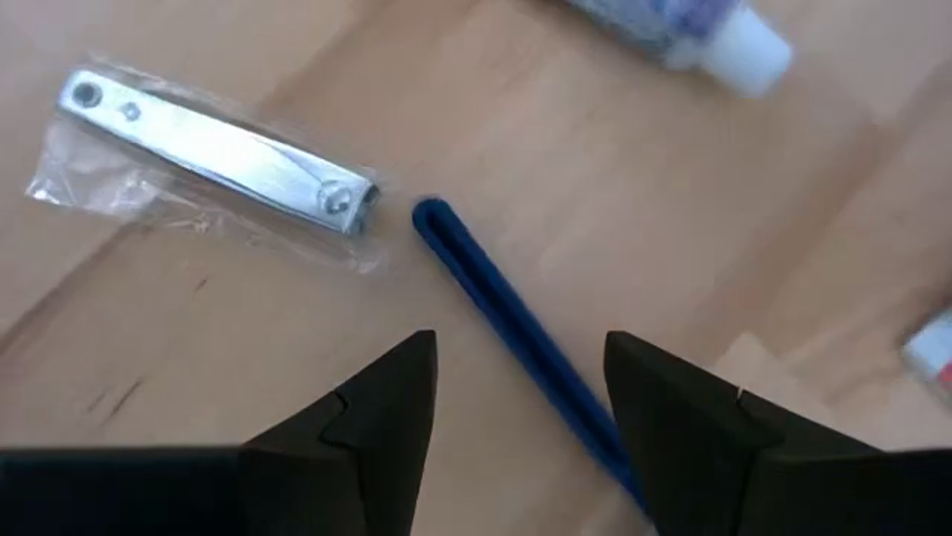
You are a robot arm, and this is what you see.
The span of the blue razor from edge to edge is 1.0 cm.
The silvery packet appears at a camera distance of 11.4 cm.
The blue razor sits 12.3 cm from the camera.
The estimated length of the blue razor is 8.2 cm.
